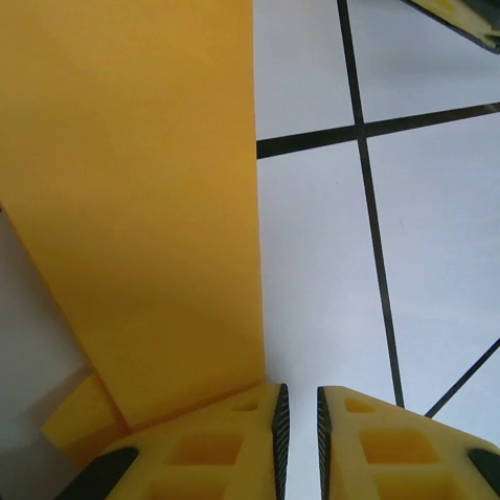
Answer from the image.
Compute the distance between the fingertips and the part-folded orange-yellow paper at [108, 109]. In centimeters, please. 7 centimeters
